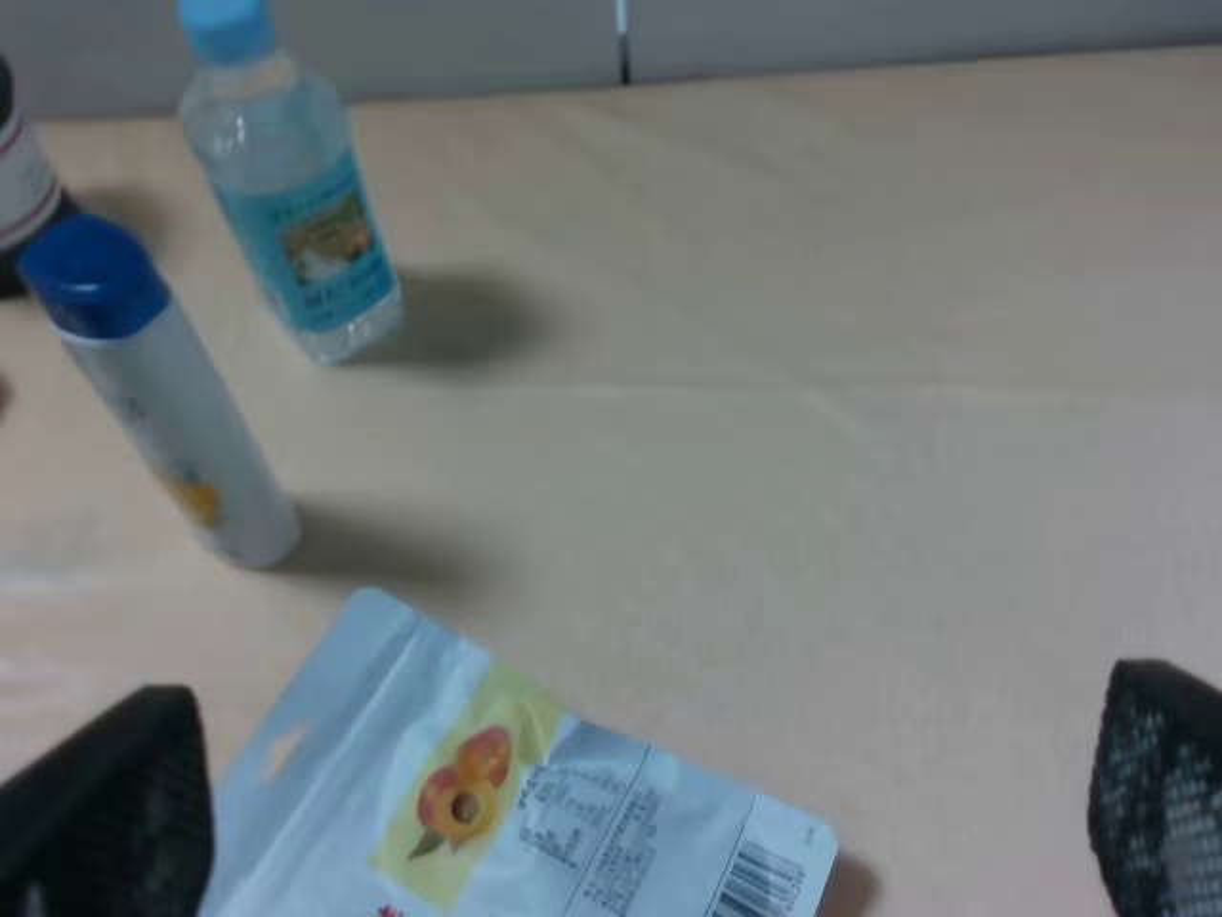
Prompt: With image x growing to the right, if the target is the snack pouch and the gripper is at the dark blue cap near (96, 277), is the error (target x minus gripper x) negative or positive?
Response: positive

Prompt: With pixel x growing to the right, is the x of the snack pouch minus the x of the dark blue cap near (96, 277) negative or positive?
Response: positive

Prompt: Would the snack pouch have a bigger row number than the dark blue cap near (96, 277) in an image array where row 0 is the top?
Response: yes

